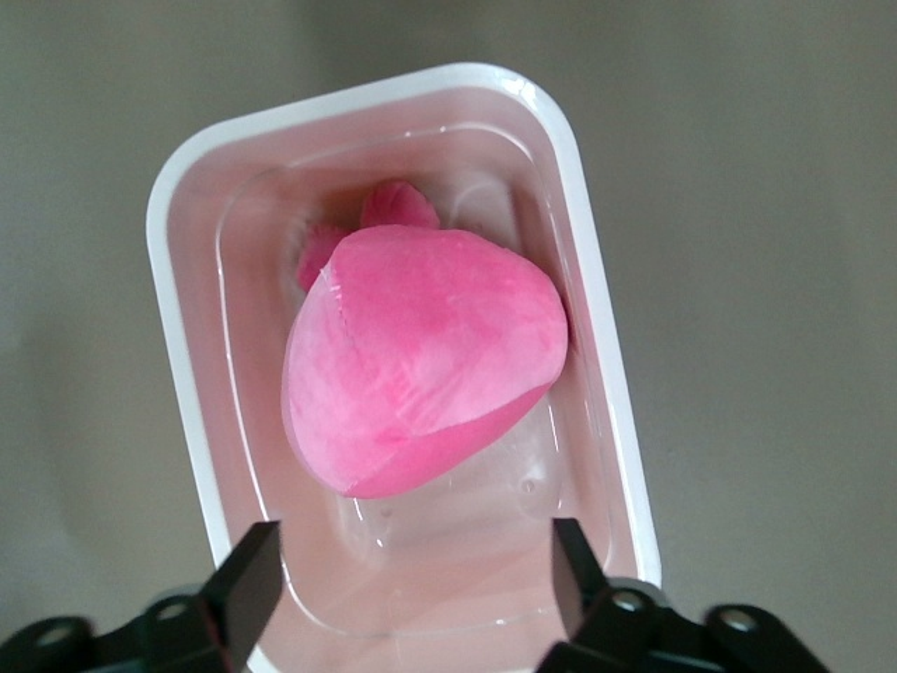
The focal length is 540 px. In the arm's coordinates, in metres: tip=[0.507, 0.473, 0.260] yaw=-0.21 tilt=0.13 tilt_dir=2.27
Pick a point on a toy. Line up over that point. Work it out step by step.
Toy: pixel (421, 365)
Going straight down, the gripper lands at: (450, 446)
Offset right in the picture: about -0.013 m
Offset up in the picture: about 0.042 m
Picture right, in the arm's axes = (cos(yaw), sin(yaw)) = (cos(-0.21), sin(-0.21)) = (0.978, -0.208)
Picture up, in the arm's axes = (-sin(yaw), cos(yaw)) = (0.208, 0.978)
Move = offset right * picture right + offset up * picture up = -0.013 * (0.978, -0.208) + 0.042 * (0.208, 0.978) = (-0.004, 0.044) m
Target = tip + move = (0.507, 0.473) + (-0.004, 0.044) = (0.503, 0.517) m
Distance to move = sqrt((-0.004)^2 + 0.044^2) = 0.044 m
Lined up before the move (within 0.02 m)? 0.044 >= 0.02, so no
